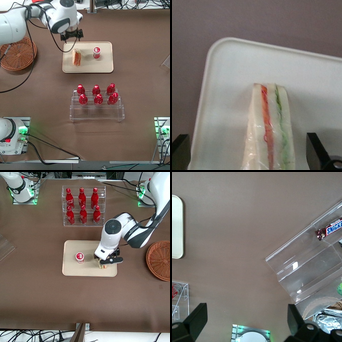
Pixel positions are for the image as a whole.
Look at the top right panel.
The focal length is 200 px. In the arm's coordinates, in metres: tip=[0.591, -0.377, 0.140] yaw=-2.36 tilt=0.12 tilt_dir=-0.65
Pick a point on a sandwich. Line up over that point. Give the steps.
Sandwich: at (270, 137)
Spot straight below the gripper: (253, 99)
Gap right in the picture ≈ 0.021 m
Gap up in the picture ≈ -0.037 m
Picture right, in the arm's axes = (cos(yaw), sin(yaw)) = (cos(-2.36), sin(-2.36)) = (-0.710, -0.704)
Picture up, in the arm's axes = (-sin(yaw), cos(yaw)) = (0.704, -0.710)
Move = gap right · picture right + gap up · picture up = 0.021 · (-0.710, -0.704) + (-0.037) · (0.704, -0.710) = (-0.041, 0.011) m
Goal = tip + move = (0.591, -0.377) + (-0.041, 0.011) = (0.550, -0.366) m
Distance to move = √((-0.041)² + 0.011²) = 0.042 m
Lined up to begin with (within 0.02 m)? 0.042 ≥ 0.02, so no
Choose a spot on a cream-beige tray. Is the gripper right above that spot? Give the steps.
Cream-beige tray: at (234, 71)
Spot straight below the gripper: (253, 99)
Gap right in the picture ≈ -0.028 m
Gap up in the picture ≈ 0.035 m
Picture right, in the arm's axes = (cos(yaw), sin(yaw)) = (cos(-2.36), sin(-2.36)) = (-0.710, -0.704)
Picture up, in the arm's axes = (-sin(yaw), cos(yaw)) = (0.704, -0.710)
Move = gap right · picture right + gap up · picture up = -0.028 · (-0.710, -0.704) + 0.035 · (0.704, -0.710) = (0.045, -0.005) m
Goal = tip + move = (0.591, -0.377) + (0.045, -0.005) = (0.636, -0.382) m
Distance to move = √(0.045² + (-0.005)²) = 0.045 m
Lined up (within 0.02 m)? 0.045 ≥ 0.02, so no
